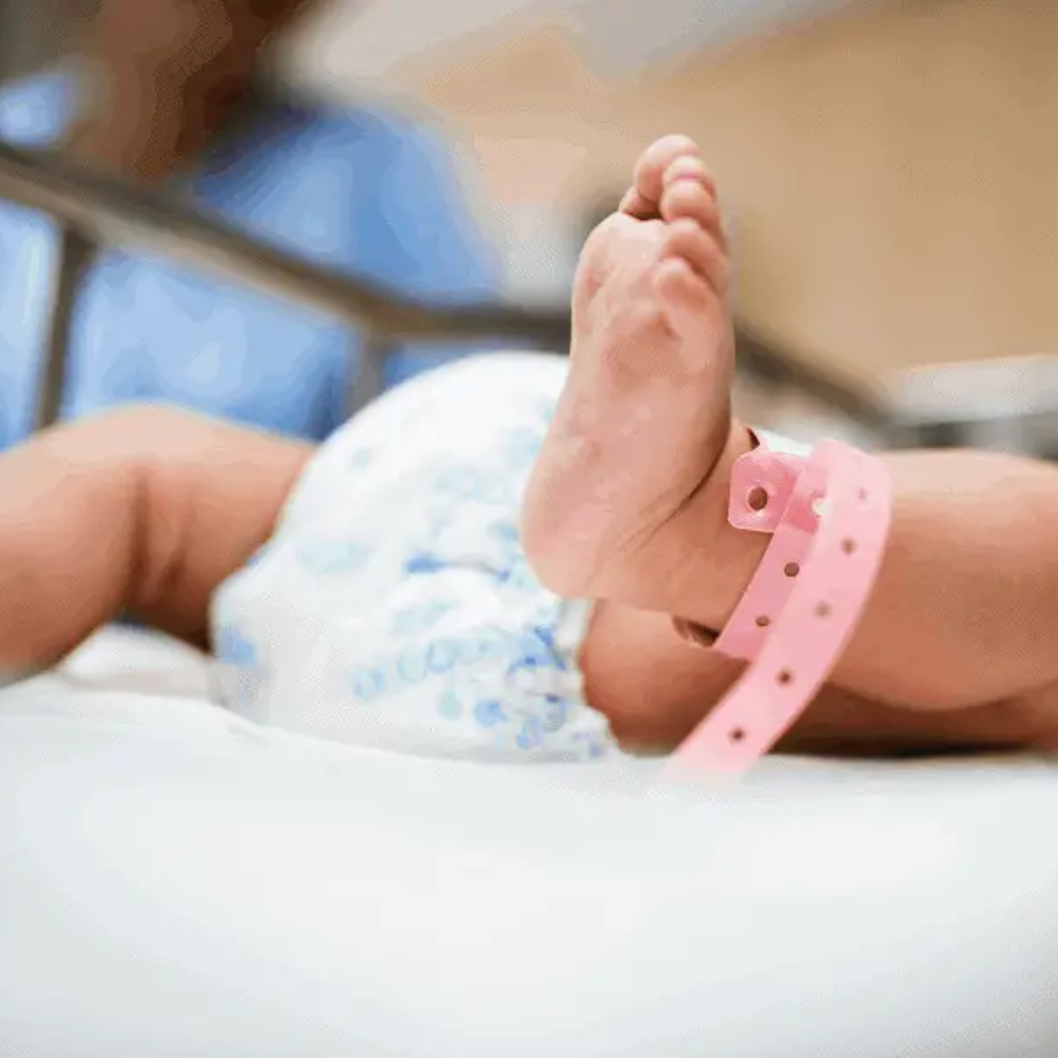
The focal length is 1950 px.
the pink identification bracelet range from camera - 382 millimetres.
the white diaper with blue pattern at (417,582) z-depth - 415 millimetres.
